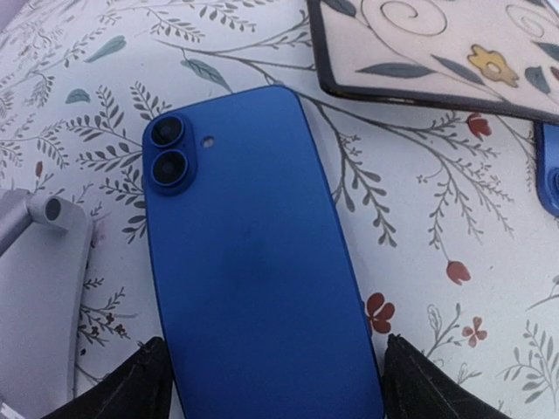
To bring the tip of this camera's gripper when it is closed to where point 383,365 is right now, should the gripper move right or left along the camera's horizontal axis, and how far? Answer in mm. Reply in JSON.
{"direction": "right", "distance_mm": 37}

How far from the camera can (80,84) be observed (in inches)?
5.75

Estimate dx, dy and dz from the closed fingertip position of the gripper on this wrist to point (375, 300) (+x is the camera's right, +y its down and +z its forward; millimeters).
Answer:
(36, -17, 8)

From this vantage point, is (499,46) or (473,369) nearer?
(473,369)

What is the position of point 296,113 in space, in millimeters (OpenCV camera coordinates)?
(8, -37, 116)

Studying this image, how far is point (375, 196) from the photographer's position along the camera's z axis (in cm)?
11.4

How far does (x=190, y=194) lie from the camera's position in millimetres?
107

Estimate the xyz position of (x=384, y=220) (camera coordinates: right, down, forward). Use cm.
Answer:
(4.2, 0.6, 11.1)

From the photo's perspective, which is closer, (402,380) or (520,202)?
(402,380)

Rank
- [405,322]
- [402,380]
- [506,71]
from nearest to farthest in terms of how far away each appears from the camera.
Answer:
[402,380] < [405,322] < [506,71]

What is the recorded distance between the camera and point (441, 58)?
4.81 inches

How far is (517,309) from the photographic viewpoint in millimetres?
94

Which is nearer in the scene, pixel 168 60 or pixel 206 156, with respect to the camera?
pixel 206 156

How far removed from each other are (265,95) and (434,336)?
0.119 meters

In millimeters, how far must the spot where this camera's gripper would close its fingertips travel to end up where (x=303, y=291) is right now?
25

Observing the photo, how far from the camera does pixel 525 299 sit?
0.311 ft

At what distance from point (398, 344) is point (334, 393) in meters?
0.027

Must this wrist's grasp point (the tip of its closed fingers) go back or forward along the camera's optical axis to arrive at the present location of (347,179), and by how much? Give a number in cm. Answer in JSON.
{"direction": "forward", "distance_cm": 2.3}

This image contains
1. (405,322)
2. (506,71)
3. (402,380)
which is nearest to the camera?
(402,380)

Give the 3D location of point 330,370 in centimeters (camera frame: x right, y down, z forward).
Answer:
(1.8, 5.5, 8.7)

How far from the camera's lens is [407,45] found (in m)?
0.125

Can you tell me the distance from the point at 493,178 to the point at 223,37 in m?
0.158

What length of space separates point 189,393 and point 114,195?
0.291 ft

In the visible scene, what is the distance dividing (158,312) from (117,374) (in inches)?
1.54

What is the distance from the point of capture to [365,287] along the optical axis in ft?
0.339

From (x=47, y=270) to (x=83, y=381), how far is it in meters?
0.054

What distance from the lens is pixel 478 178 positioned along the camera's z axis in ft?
0.371
